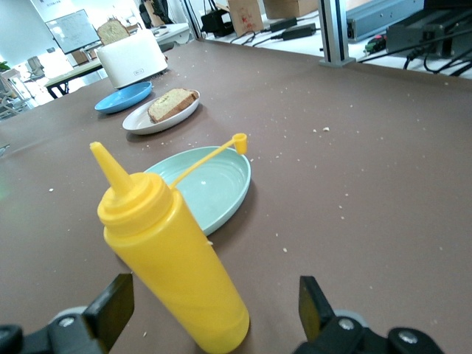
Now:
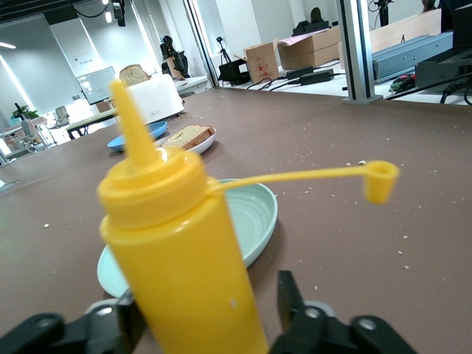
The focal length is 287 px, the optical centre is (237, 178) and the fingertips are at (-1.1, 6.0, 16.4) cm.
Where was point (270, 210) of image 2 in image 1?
[245, 174]
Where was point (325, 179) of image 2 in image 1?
[294, 145]
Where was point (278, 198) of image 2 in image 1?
[253, 163]
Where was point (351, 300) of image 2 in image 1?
[300, 243]
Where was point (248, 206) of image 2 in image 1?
[228, 170]
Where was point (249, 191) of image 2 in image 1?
[229, 157]
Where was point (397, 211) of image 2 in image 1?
[345, 173]
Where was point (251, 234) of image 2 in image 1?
[229, 194]
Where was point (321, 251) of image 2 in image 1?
[284, 206]
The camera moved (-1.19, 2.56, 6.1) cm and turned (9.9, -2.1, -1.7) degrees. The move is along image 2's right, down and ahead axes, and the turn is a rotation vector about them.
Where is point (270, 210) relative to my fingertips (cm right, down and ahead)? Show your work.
In image 1: (245, 174)
Lens distortion: small
With the camera's turn undone = (245, 174) rotated by (-9.9, 2.1, 1.7) degrees = (255, 224)
Shift in x = 255 - 270 = -15 px
Pixels from centre = 255 - 237 = 18 px
Depth = (focal length * move right - pixels from centre * move ahead) / shift = (287 * (-1.19) - 18 * 6.1) / (-15) = (-341.53 - 109.8) / (-15) = -451.33 / (-15) = 30.1 cm
Right of the camera = (x - centre x) * depth / focal length = (270 - 237) * 30.1 / 287 = 3.5 cm
Down from the camera = (y - centre y) * depth / focal length = (210 - 178) * 30.1 / 287 = 3.4 cm
From the fingertips = (right, down, depth) - fingertips = (3.5, 3.4, 30.1) - (-1.1, 6.0, 16.4) = (4.6, -2.6, 13.7) cm
Is that point where the fingertips would close? no
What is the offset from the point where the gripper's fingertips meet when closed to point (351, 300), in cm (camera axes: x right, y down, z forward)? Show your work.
In image 1: (300, 243)
Lens distortion: small
With the camera's turn undone = (300, 243) rotated by (-9.9, 2.1, 1.7) degrees = (312, 301)
Shift in x = 312 - 351 = -39 px
Pixels from centre = 312 - 237 = 75 px
Depth = (focal length * move right - pixels from centre * move ahead) / shift = (287 * (-1.19) - 75 * 6.1) / (-39) = (-341.53 - 457.5) / (-39) = -799.03 / (-39) = 20.5 cm
Right of the camera = (x - centre x) * depth / focal length = (351 - 237) * 20.5 / 287 = 8.1 cm
Down from the camera = (y - centre y) * depth / focal length = (300 - 178) * 20.5 / 287 = 8.7 cm
From the fingertips = (right, down, depth) - fingertips = (8.1, 8.7, 20.5) - (-1.1, 6.0, 16.4) = (9.2, 2.7, 4.1) cm
Is that point where the fingertips would close? no
